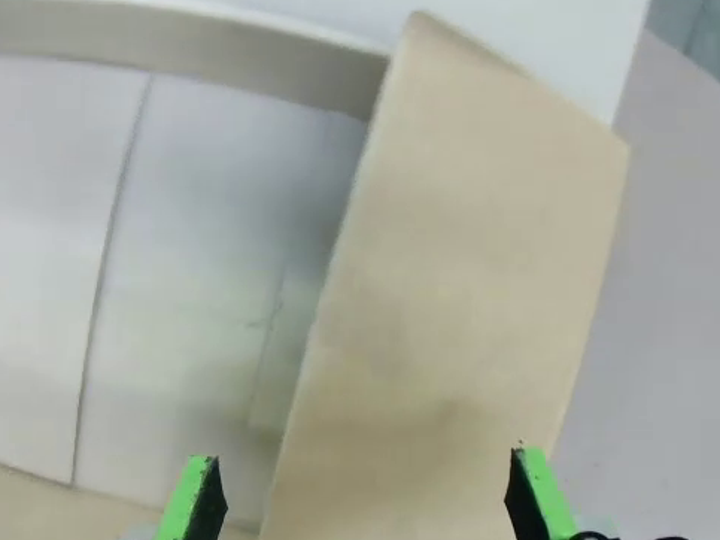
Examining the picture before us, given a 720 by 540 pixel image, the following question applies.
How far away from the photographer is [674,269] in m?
0.33

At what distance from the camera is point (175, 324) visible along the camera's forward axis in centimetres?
28.3

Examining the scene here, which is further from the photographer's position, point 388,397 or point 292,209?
point 292,209

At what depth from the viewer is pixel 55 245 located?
0.27 metres

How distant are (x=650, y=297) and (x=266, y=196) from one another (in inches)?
10.14

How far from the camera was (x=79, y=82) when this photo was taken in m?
0.27

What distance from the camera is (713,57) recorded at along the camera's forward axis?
4.169ft

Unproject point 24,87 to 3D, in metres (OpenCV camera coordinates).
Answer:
(-0.194, -0.110, 0.262)

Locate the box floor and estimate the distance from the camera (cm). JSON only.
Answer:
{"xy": [133, 240], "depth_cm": 27.7}

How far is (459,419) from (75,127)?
0.25 meters

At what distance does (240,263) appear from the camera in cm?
28.6

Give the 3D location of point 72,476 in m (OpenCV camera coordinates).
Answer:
(-0.173, 0.121, 0.276)

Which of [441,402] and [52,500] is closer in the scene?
[441,402]

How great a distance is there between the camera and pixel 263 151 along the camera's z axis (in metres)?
0.28

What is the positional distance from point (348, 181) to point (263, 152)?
4.9cm

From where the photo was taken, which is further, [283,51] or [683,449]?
[683,449]

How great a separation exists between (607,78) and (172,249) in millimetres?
231

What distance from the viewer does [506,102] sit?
0.566 feet
